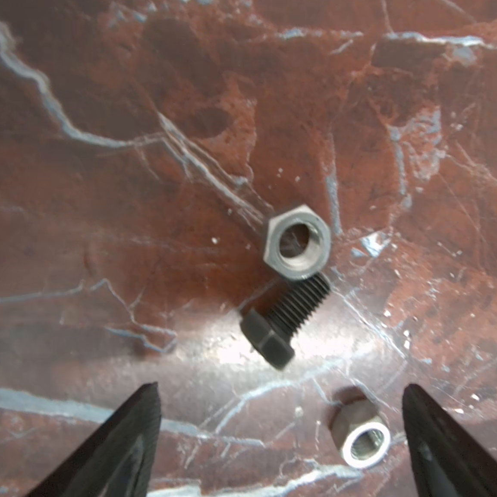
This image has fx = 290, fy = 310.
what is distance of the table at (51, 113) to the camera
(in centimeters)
8.7cm
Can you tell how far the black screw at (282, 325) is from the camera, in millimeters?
104mm
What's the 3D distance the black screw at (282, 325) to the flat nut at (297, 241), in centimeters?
3.0cm
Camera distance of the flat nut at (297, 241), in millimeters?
115mm
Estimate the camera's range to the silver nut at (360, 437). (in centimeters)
13.7cm
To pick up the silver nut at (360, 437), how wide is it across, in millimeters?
25mm
